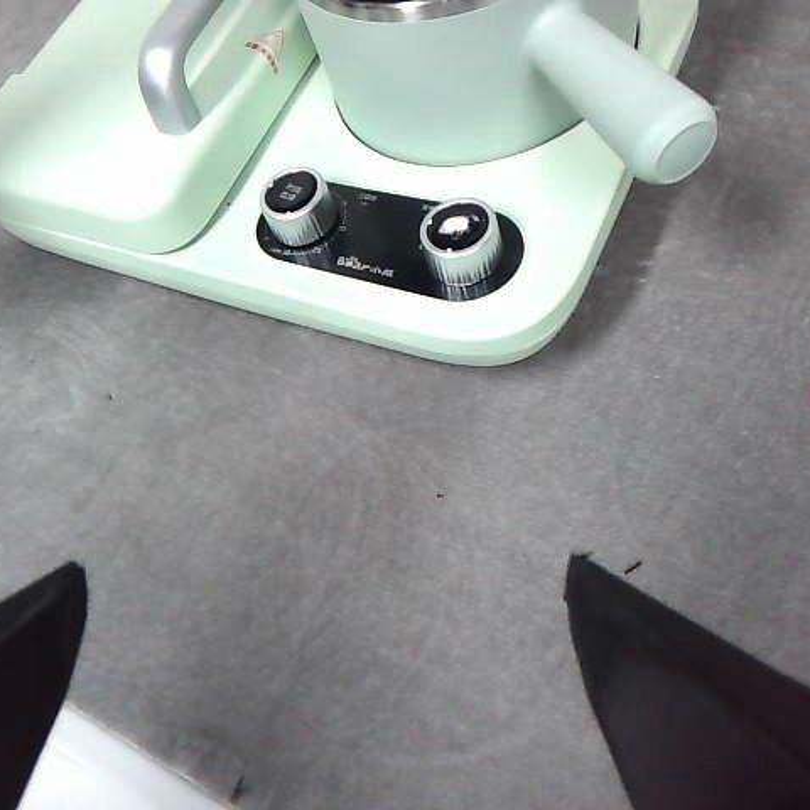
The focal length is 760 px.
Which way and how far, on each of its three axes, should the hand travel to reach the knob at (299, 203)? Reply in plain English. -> Travel 1.3 centimeters left, 3.0 centimeters up and 26.2 centimeters forward.
